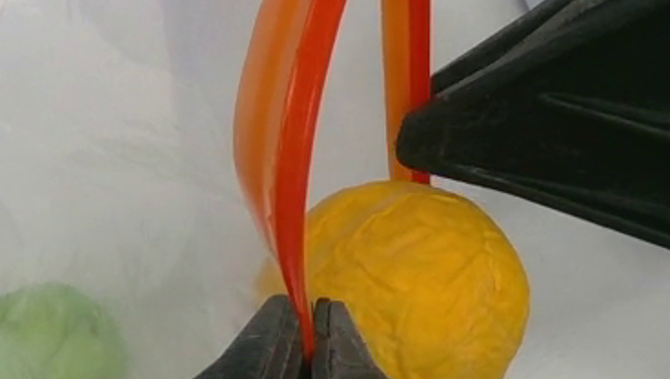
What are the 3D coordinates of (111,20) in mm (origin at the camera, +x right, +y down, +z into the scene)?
(-107, -81, 384)

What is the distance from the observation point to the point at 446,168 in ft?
0.630

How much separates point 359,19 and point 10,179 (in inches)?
8.16

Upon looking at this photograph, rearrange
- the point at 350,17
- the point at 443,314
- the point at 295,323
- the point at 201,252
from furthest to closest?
1. the point at 350,17
2. the point at 201,252
3. the point at 443,314
4. the point at 295,323

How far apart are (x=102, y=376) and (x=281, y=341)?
0.780ft

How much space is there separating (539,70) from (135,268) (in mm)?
233

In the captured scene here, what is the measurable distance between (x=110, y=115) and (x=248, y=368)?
294 millimetres

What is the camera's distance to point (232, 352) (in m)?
0.112

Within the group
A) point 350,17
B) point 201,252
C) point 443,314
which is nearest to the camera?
point 443,314

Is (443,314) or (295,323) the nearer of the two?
(295,323)

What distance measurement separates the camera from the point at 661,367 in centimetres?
43.4

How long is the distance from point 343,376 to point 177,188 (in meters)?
0.280

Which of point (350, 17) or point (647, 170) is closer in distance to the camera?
point (647, 170)

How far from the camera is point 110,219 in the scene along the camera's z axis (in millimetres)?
362

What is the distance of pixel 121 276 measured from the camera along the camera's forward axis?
354mm

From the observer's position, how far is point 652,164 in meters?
0.179

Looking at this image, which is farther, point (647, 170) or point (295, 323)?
point (647, 170)

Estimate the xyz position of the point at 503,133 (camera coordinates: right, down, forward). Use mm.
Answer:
(39, -13, 186)

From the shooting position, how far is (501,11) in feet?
1.594

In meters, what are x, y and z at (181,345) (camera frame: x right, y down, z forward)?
(-0.069, 0.070, 0.351)

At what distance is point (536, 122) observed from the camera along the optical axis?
0.602ft

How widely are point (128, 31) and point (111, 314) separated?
136mm

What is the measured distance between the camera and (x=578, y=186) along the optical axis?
7.29 inches
